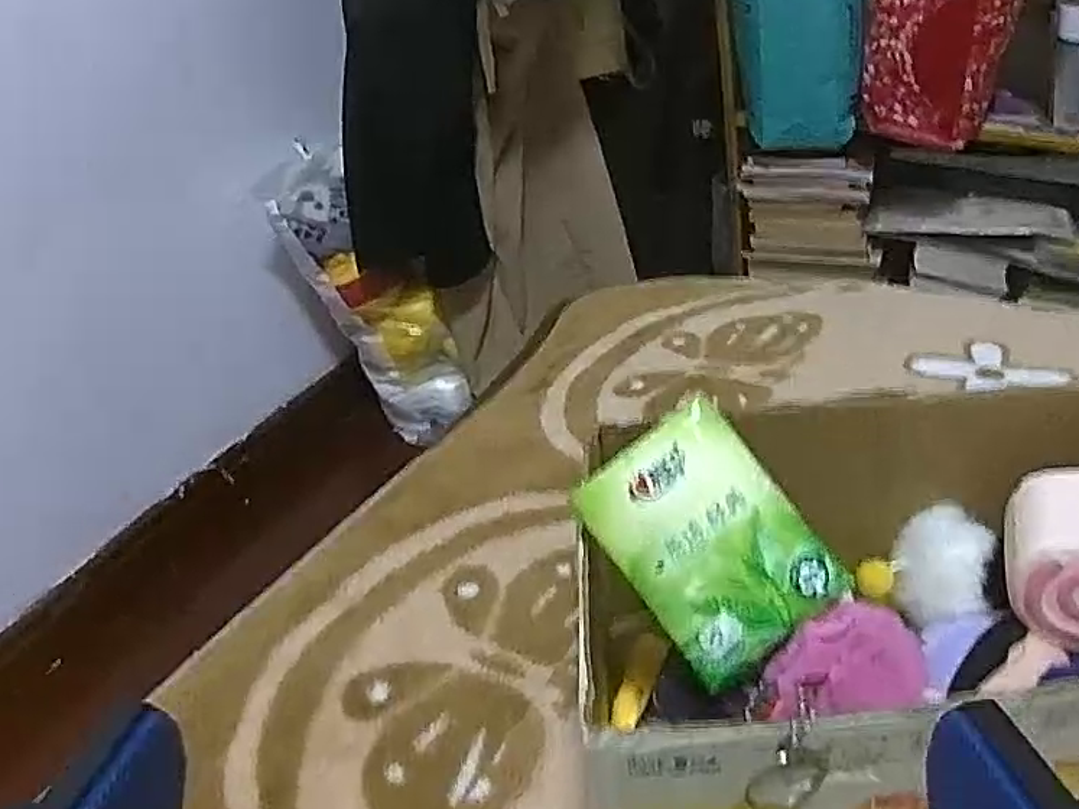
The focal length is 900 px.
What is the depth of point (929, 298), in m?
0.649
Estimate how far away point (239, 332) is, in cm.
125.5
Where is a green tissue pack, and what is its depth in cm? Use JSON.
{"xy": [705, 556], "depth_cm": 25.6}
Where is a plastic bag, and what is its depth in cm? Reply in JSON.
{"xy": [353, 289], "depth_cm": 122.8}
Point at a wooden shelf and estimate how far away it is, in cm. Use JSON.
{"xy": [1075, 145], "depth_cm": 101.1}
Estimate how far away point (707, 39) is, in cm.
124.4
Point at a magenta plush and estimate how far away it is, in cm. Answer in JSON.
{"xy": [845, 659], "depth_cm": 23.2}
